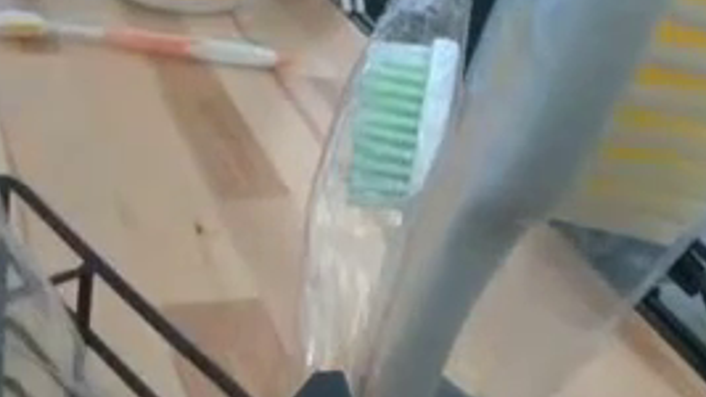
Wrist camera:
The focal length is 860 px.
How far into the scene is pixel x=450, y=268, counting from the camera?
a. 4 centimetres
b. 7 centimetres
b
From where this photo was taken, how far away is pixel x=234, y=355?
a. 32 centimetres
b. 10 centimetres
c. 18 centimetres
a
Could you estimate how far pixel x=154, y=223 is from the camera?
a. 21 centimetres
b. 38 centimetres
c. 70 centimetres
b
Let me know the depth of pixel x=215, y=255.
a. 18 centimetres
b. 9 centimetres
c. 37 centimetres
c
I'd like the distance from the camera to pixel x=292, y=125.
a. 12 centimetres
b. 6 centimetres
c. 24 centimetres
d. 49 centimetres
d
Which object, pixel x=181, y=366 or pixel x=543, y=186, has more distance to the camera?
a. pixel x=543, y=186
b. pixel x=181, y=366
b
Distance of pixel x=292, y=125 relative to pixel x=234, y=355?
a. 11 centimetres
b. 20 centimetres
b
